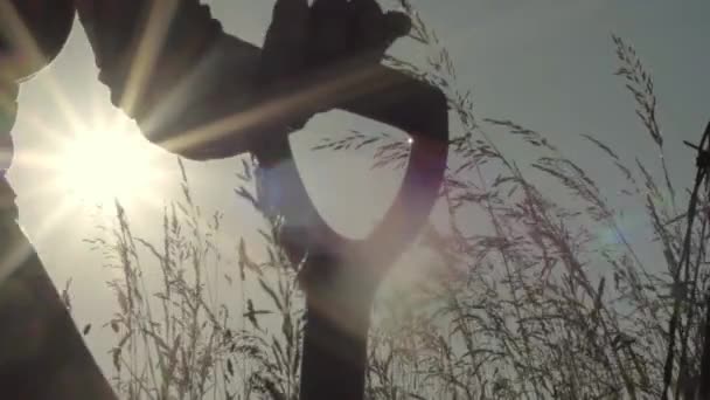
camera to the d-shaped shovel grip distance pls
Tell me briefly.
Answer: Estimated at 0.772 metres.
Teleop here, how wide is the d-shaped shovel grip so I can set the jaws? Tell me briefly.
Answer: 0.115 metres, roughly.
